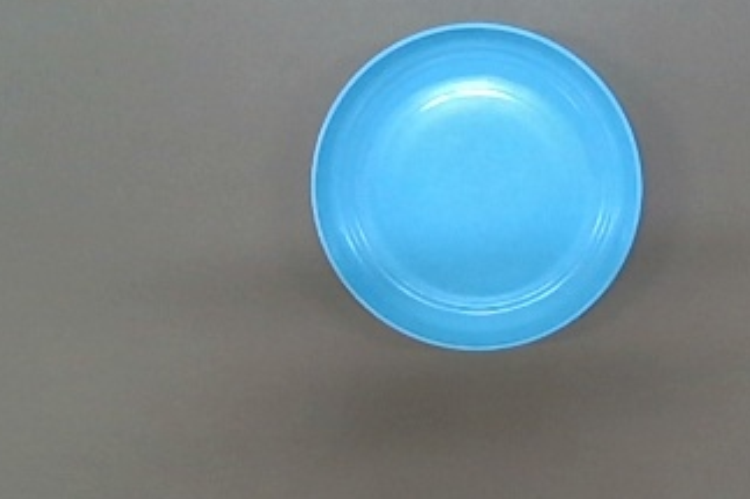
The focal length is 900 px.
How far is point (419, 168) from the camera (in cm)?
55.2
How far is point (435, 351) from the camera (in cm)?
58.4
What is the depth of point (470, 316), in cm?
56.2
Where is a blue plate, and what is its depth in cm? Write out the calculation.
Location: (474, 168)
Endpoints: (312, 186), (642, 186)
Size in the image = 642 - 312 = 330 px
Real size: about 19.7 cm
Depth = focal length * real size / size in the image = 900 * 19.7 / 330 = 53.7 cm
